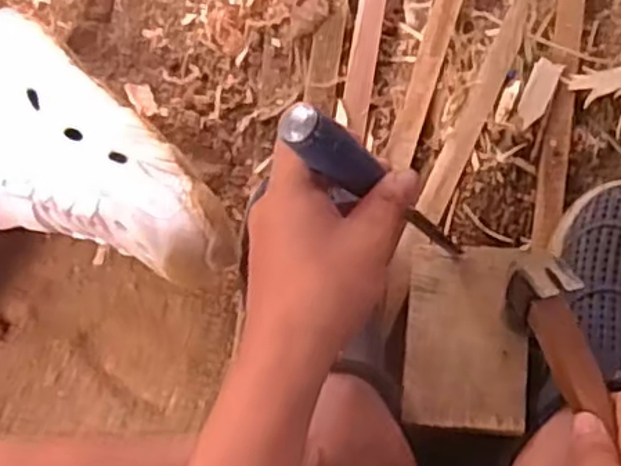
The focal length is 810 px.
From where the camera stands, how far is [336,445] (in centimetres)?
49.2

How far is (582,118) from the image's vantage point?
0.63 m

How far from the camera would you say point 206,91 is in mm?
664

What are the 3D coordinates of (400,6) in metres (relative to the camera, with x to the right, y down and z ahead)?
(0.080, -0.197, 0.674)

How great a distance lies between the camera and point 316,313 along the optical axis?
1.218 feet

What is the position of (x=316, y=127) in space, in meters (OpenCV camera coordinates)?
(0.005, -0.050, 0.371)

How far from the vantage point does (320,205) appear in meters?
0.40

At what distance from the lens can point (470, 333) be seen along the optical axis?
551mm

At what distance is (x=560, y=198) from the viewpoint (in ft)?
2.03

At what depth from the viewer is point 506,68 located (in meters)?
0.64

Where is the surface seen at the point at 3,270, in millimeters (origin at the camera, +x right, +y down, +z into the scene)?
(-232, 23, 681)

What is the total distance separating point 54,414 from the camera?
651 millimetres
